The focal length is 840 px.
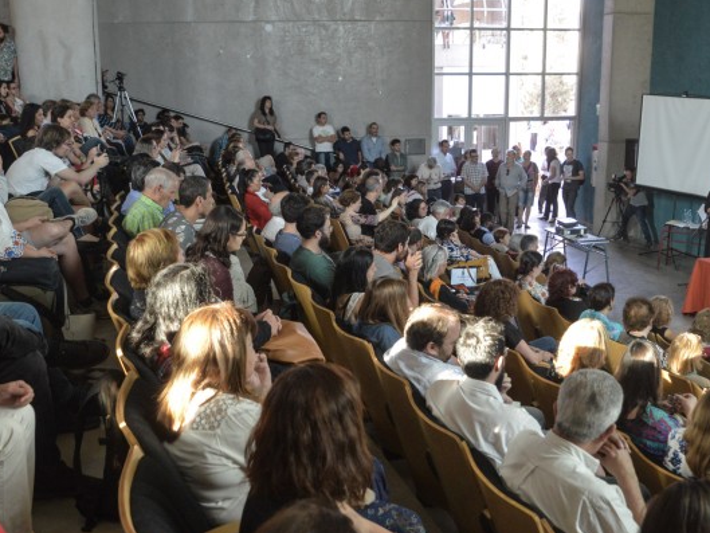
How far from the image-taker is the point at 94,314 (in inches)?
198

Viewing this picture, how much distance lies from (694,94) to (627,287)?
347 centimetres

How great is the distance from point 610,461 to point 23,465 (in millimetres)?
1836

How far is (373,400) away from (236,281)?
3.40 ft

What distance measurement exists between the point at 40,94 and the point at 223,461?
27.7 ft

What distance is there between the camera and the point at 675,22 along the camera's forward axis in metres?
12.3

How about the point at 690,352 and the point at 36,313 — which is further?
the point at 690,352

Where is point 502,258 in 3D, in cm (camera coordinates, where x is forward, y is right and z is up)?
(749, 132, 7)

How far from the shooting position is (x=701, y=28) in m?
11.8

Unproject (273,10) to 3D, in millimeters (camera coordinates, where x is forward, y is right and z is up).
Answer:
(13813, -1341, 4189)

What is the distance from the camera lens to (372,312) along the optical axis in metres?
4.18

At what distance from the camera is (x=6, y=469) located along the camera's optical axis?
2497mm

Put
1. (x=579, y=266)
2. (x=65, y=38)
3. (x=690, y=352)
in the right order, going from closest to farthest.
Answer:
(x=690, y=352), (x=65, y=38), (x=579, y=266)

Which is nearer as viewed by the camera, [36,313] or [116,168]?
[36,313]

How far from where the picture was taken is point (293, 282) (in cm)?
495

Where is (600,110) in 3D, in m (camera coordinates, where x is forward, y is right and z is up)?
(13.17, 3.83, 2.42)

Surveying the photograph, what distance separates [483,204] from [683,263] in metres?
3.56

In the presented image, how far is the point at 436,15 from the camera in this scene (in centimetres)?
1475

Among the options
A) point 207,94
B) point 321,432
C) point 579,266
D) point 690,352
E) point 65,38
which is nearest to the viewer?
point 321,432

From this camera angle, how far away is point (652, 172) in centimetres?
1251

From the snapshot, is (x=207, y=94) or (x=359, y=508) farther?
(x=207, y=94)

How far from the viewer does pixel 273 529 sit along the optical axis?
51.6 inches

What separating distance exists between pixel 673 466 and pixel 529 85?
12.8 metres
